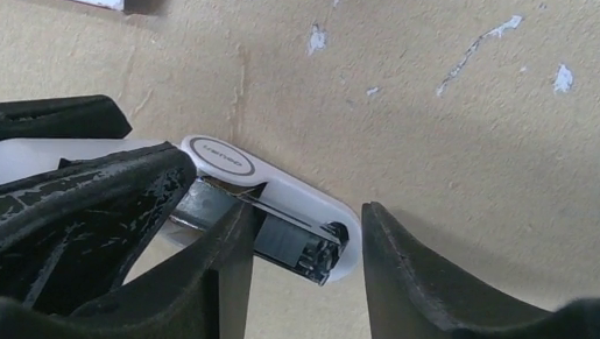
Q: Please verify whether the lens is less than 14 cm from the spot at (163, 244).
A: no
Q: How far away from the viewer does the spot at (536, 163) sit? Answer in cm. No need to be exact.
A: The depth of the spot at (536, 163) is 15 cm.
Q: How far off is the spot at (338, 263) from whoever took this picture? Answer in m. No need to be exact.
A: From the lens, the spot at (338, 263) is about 0.16 m away.
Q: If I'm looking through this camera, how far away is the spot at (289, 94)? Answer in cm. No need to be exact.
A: In this image, the depth of the spot at (289, 94) is roughly 16 cm.
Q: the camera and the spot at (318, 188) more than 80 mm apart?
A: yes
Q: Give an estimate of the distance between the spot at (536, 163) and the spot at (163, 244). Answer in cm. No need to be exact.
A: The actual distance between the spot at (536, 163) and the spot at (163, 244) is close to 13 cm.
